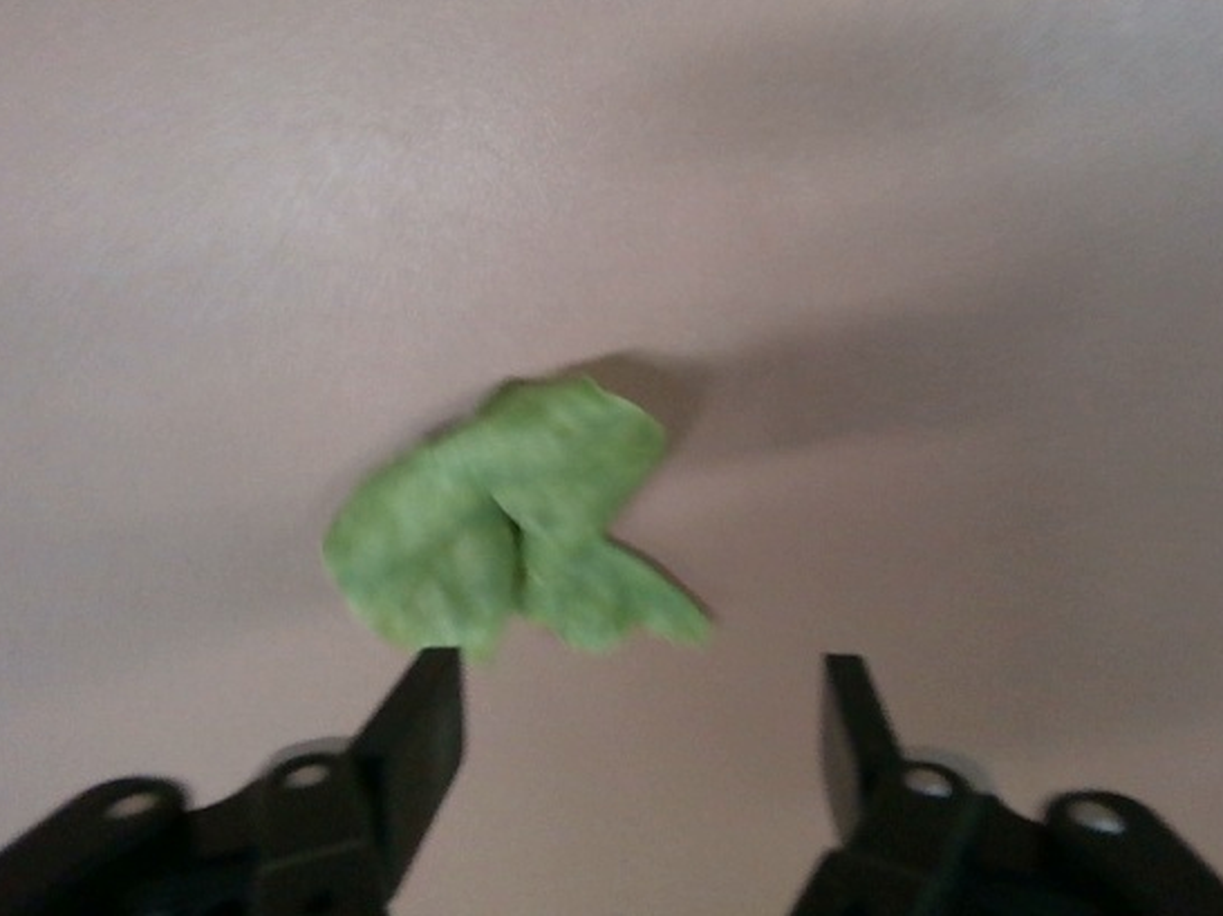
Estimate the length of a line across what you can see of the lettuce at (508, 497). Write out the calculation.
Actual size ≈ 7.4 cm
Endpoints: (501, 388), (517, 612)
Apparent size = sqrt((517 - 501)^2 + (612 - 388)^2) = 225 px
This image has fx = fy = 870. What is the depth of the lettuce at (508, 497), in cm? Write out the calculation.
Depth = focal length * actual size / apparent size = 870 * 7.4 / 225 = 28.6 cm
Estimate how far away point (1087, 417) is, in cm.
28.3
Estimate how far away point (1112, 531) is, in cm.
29.4
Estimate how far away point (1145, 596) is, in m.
0.302
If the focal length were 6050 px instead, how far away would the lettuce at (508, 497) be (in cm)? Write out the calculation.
Depth = focal length * actual size / apparent size = 6050 * 7.4 / 225 = 199.0 cm
